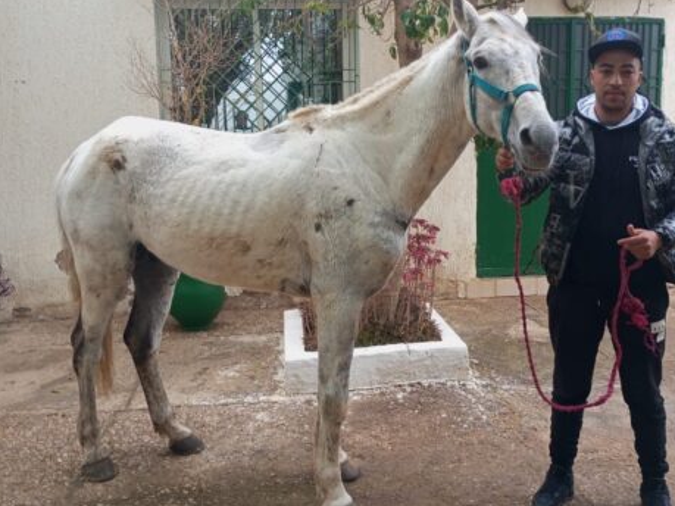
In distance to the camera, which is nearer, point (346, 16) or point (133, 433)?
point (133, 433)

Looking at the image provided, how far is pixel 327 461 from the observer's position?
2.56 meters

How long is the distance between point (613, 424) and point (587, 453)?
1.38ft

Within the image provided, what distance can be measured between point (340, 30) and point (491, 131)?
314 centimetres

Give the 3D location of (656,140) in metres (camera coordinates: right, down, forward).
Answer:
(1.21, -0.43, 2.21)

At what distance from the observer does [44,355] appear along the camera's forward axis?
4743 mm

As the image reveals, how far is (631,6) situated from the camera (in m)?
5.83

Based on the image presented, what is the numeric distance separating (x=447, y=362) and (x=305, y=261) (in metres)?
1.79

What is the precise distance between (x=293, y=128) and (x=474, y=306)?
363 cm

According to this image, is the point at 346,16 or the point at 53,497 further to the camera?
the point at 346,16

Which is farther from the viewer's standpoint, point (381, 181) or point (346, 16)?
point (346, 16)

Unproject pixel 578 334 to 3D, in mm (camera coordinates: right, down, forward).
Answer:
(996, 336, 2459)

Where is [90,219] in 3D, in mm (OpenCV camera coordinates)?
(-1082, -147, 2700)

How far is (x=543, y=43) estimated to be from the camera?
5751 millimetres

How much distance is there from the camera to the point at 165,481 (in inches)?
115

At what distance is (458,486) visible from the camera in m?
2.79

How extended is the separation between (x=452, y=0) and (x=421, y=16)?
153cm

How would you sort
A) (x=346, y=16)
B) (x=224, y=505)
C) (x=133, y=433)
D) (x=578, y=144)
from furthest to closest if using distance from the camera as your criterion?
1. (x=346, y=16)
2. (x=133, y=433)
3. (x=224, y=505)
4. (x=578, y=144)

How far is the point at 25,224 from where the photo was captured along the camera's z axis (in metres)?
5.47

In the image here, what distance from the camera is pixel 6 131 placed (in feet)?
17.5

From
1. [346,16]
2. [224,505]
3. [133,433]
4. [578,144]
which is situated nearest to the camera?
[578,144]

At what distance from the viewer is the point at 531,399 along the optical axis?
371 cm

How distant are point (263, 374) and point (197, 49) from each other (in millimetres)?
2606
